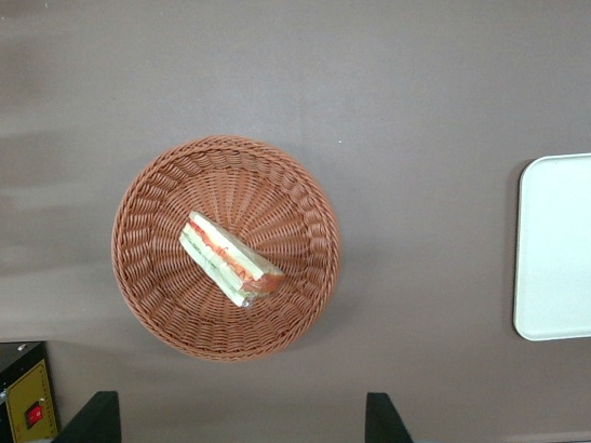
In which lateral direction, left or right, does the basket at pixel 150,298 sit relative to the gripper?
Left.
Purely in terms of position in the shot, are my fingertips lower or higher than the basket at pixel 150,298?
Lower.
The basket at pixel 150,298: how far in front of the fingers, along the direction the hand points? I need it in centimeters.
Approx. 40.4 centimeters.
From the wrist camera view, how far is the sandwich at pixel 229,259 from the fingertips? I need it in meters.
Approx. 0.341 meters.
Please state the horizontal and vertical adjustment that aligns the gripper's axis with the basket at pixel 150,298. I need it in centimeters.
15.8 centimeters left / 6.1 centimeters down.
